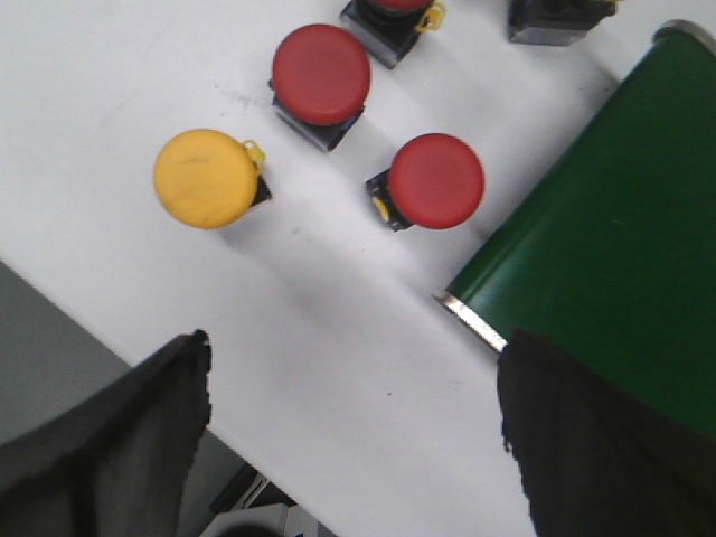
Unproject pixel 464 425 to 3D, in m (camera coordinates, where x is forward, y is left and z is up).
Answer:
(0.297, -0.057, -0.098)

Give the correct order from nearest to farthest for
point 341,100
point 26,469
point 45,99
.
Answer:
point 26,469 < point 341,100 < point 45,99

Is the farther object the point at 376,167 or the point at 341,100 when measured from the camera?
the point at 376,167

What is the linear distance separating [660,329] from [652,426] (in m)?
0.176

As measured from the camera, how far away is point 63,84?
27.3cm

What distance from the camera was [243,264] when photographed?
0.284 metres

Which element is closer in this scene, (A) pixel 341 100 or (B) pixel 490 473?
(A) pixel 341 100

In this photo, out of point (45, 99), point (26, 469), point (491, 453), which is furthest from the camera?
point (491, 453)

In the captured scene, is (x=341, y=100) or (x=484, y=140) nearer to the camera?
(x=341, y=100)

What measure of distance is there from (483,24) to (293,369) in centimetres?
20.9

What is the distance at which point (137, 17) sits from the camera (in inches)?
10.85

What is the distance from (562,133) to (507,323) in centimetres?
12.8

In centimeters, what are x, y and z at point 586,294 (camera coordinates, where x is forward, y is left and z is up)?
(22.9, -9.5, -2.1)

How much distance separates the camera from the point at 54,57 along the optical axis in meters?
0.272

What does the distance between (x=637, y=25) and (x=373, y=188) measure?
0.590 feet

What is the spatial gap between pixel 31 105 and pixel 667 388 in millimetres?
320

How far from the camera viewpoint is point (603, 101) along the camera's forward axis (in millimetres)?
300

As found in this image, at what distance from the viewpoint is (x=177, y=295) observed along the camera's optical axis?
28.0 cm

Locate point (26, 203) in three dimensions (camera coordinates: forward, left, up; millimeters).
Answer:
(272, 163, 20)

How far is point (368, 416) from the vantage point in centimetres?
29.1

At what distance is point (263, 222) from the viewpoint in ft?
0.933

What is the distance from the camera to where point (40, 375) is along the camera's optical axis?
39.07 inches

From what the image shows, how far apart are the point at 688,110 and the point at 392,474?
224 mm
